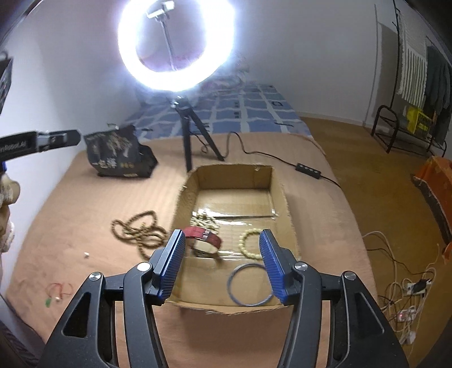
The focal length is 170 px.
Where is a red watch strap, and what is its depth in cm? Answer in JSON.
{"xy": [198, 233], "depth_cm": 24.2}
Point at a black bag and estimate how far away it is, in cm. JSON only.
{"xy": [115, 152], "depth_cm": 41.5}
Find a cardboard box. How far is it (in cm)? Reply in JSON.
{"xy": [245, 197], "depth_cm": 35.7}
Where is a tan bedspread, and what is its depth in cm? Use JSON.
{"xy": [327, 239], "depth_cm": 27.4}
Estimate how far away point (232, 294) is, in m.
0.220
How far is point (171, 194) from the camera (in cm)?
39.3
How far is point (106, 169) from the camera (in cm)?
44.9
